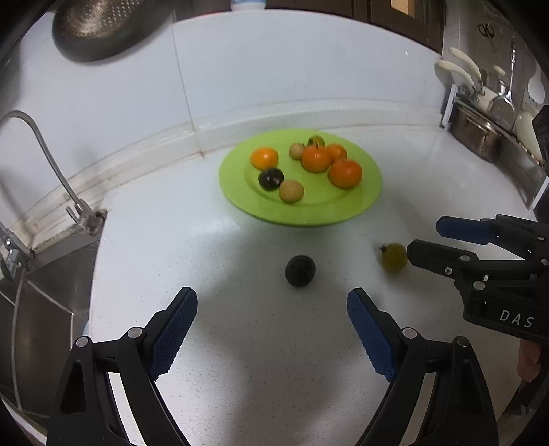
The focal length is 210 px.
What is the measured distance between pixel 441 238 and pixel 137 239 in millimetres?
382

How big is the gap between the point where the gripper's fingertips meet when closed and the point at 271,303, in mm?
49

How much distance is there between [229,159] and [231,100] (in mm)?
120

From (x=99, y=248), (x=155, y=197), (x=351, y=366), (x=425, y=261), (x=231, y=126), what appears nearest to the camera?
(x=425, y=261)

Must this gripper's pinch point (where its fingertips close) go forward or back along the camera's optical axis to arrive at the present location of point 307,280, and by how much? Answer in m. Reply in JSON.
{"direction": "forward", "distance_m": 0.040}

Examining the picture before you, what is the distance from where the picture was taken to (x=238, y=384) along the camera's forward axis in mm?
130

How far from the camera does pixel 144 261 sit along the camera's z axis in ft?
0.676

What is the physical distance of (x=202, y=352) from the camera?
5.77 inches

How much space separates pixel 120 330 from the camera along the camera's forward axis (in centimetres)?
15.4

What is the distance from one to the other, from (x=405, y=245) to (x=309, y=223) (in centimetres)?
11.3

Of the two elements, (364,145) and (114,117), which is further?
(364,145)

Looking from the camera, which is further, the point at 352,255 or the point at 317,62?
the point at 317,62

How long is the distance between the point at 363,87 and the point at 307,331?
0.458m

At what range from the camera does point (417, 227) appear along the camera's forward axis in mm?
213

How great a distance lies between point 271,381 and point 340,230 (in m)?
0.162

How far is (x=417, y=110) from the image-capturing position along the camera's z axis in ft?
1.308

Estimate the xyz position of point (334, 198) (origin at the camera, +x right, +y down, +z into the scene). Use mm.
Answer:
(73, -41, 240)

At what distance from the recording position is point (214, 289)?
0.601ft

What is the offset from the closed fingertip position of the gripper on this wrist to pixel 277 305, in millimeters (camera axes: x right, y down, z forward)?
(5, 27, 41)

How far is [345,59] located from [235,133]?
263mm

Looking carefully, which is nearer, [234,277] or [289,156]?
[234,277]

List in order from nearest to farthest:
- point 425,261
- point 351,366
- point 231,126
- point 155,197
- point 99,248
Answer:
1. point 425,261
2. point 351,366
3. point 99,248
4. point 155,197
5. point 231,126

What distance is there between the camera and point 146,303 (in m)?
0.174

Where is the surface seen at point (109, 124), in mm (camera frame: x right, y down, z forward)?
(-271, -181, 238)

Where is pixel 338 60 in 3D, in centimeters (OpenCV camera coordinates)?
(12.5, -32.3, 28.2)

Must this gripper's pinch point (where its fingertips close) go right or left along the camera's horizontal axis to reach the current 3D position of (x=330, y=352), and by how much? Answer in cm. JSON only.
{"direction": "right", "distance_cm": 4.6}

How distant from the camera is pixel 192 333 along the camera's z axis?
6.18 inches
